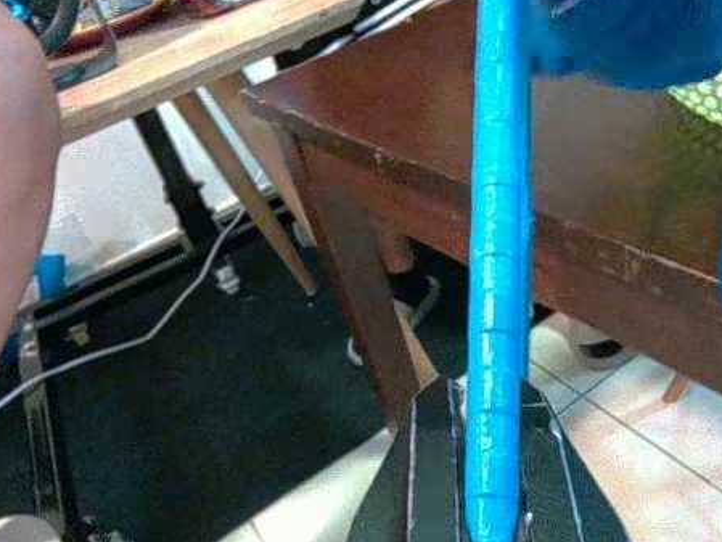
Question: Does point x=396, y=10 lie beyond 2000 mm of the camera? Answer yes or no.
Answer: no

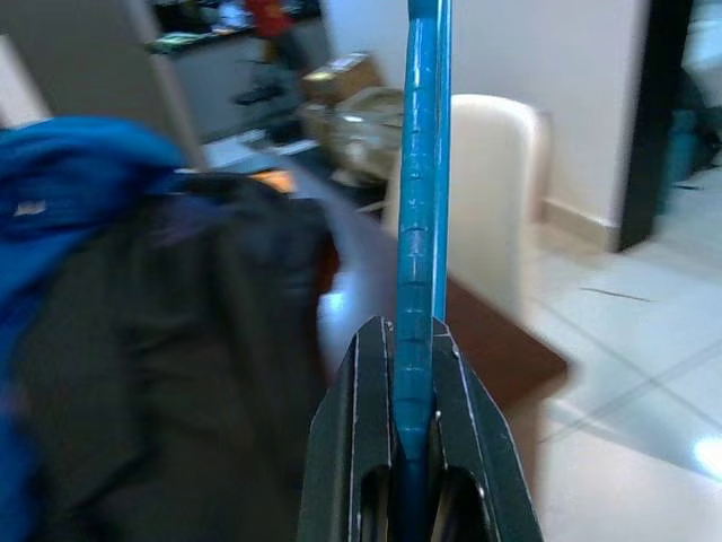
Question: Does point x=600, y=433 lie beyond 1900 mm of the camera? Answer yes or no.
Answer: no

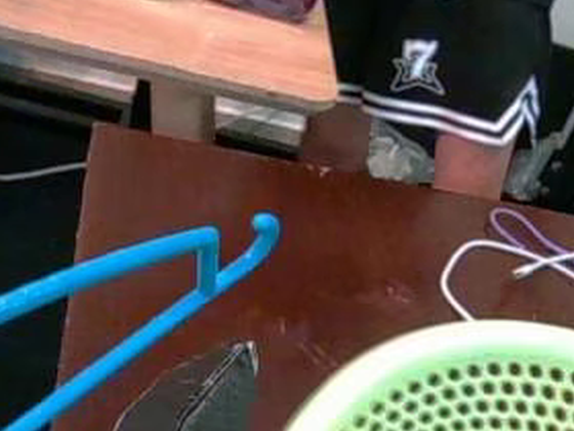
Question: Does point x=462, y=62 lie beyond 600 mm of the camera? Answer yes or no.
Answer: yes

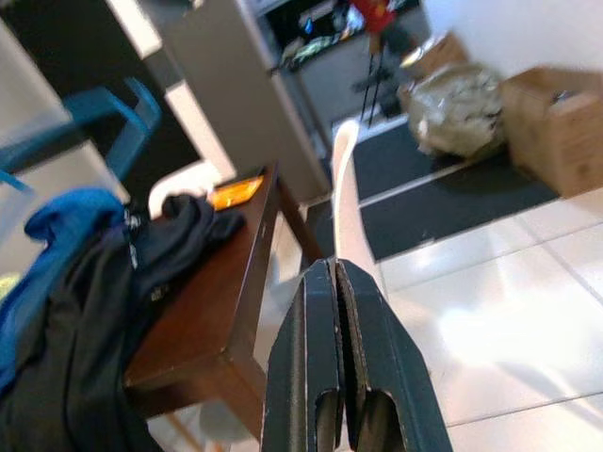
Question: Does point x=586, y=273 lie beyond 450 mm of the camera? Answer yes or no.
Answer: yes

